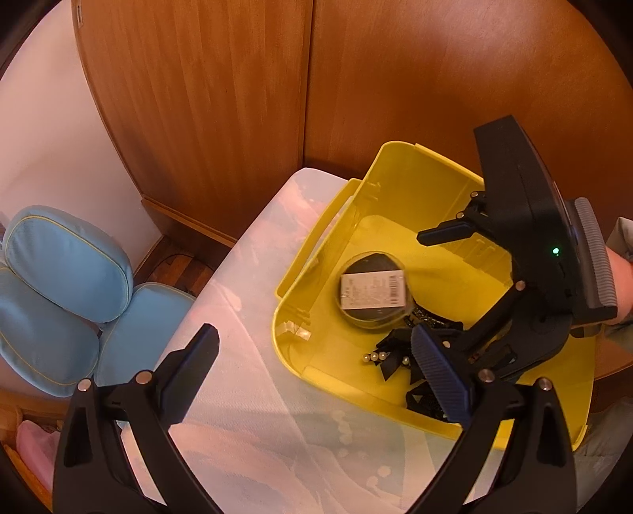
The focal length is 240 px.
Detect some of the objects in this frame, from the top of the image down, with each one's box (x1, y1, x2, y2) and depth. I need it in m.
yellow plastic bin: [272, 142, 595, 449]; 0.258 m
round container: [336, 252, 414, 329]; 0.228 m

